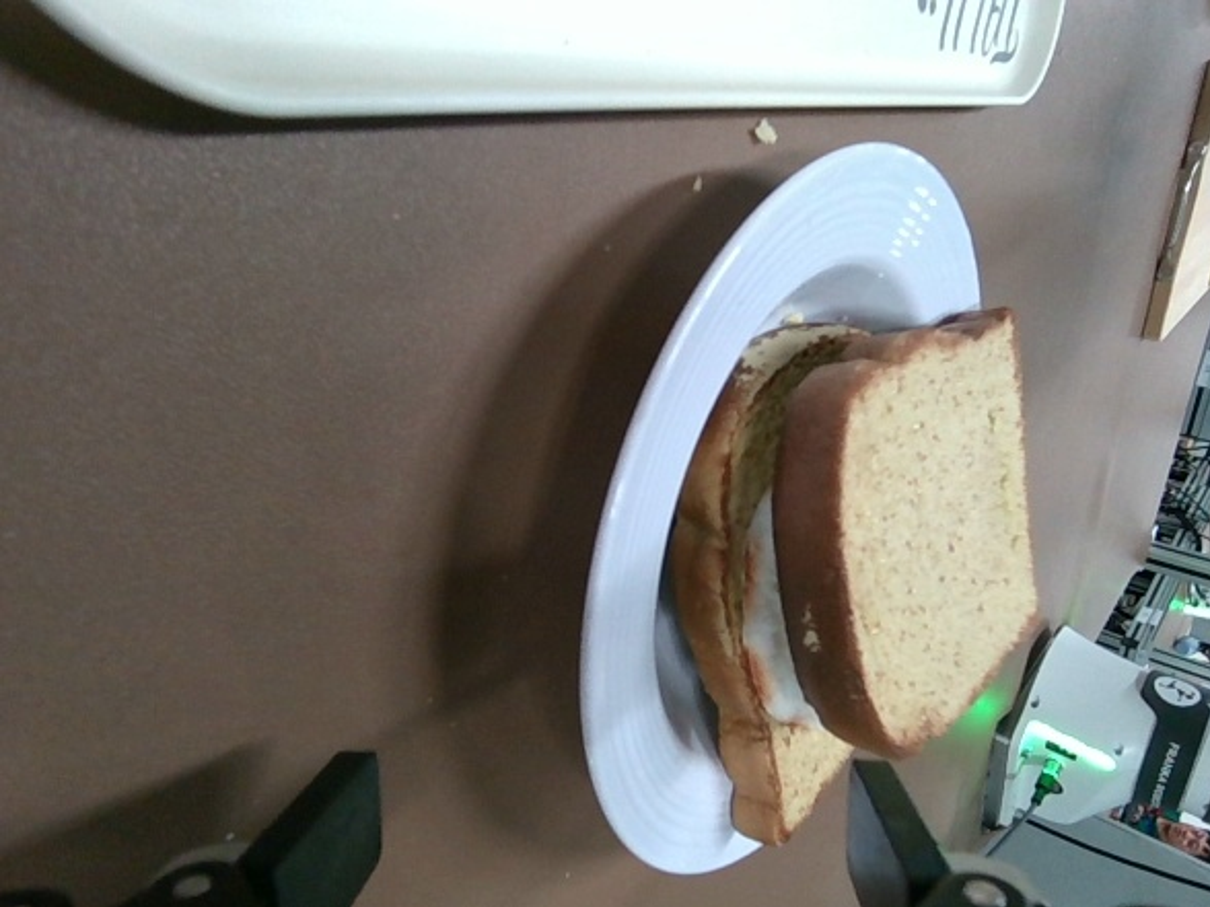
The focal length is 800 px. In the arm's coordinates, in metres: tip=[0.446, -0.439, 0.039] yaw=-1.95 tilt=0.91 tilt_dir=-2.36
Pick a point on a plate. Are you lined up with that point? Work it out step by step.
Plate: pixel (861, 237)
Where the gripper would land if it went straight down: (471, 712)
Offset right in the picture ≈ 0.119 m
Offset up in the picture ≈ 0.102 m
Picture right, in the arm's axes = (cos(yaw), sin(yaw)) = (cos(-1.95), sin(-1.95)) = (-0.370, -0.929)
Picture up, in the arm's axes = (-sin(yaw), cos(yaw)) = (0.929, -0.370)
Move = offset right * picture right + offset up * picture up = 0.119 * (-0.370, -0.929) + 0.102 * (0.929, -0.370) = (0.051, -0.148) m
Goal = tip + move = (0.446, -0.439) + (0.051, -0.148) = (0.497, -0.587) m
Length of the move = sqrt(0.051^2 + (-0.148)^2) = 0.157 m
Lined up (within 0.02 m)? 0.157 >= 0.02, so no
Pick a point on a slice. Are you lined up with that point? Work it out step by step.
Slice: pixel (898, 488)
Where the gripper would land if it went straight down: (471, 712)
Offset right in the picture ≈ 0.097 m
Offset up in the picture ≈ 0.042 m
Picture right, in the arm's axes = (cos(yaw), sin(yaw)) = (cos(-1.95), sin(-1.95)) = (-0.370, -0.929)
Picture up, in the arm's axes = (-sin(yaw), cos(yaw)) = (0.929, -0.370)
Move = offset right * picture right + offset up * picture up = 0.097 * (-0.370, -0.929) + 0.042 * (0.929, -0.370) = (0.003, -0.106) m
Goal = tip + move = (0.446, -0.439) + (0.003, -0.106) = (0.449, -0.545) m
Length of the move = sqrt(0.003^2 + (-0.106)^2) = 0.106 m
Lined up (within 0.02 m)? 0.106 >= 0.02, so no
